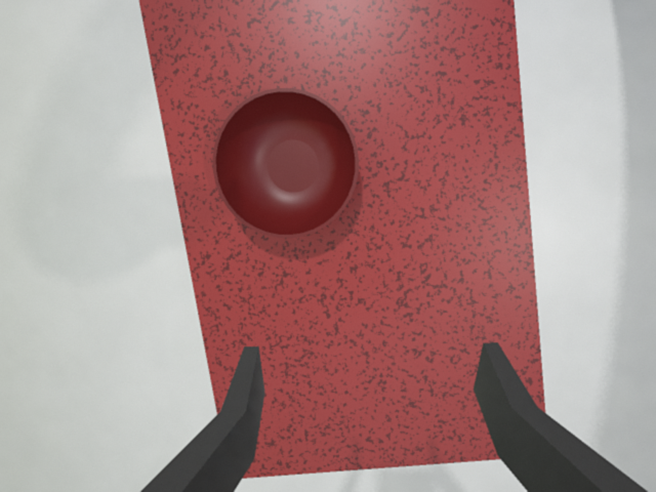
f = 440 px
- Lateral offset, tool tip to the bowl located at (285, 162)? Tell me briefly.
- Roughly 5.4cm left for the bowl.
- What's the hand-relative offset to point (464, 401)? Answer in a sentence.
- Point (464, 401) is 13.2cm right, 27.9cm down and 22.3cm forward.
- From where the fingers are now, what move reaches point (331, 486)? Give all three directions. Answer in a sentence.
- Move the gripper 0.8cm left, 38.5cm down and 19.5cm forward.
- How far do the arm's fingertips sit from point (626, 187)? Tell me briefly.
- 40.7cm away.
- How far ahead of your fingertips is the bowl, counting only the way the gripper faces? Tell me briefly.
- 32.5cm forward.
